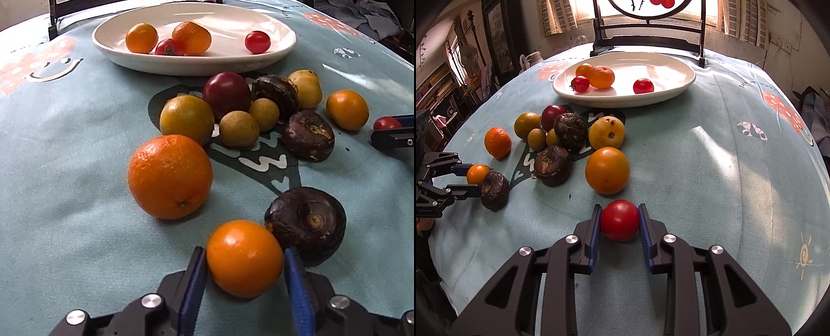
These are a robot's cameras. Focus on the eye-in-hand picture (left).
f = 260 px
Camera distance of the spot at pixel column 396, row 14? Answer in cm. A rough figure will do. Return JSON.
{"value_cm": 99}
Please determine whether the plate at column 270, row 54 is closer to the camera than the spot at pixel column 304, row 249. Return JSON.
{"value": false}
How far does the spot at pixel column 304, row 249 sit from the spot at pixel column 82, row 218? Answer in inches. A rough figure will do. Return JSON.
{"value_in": 5}
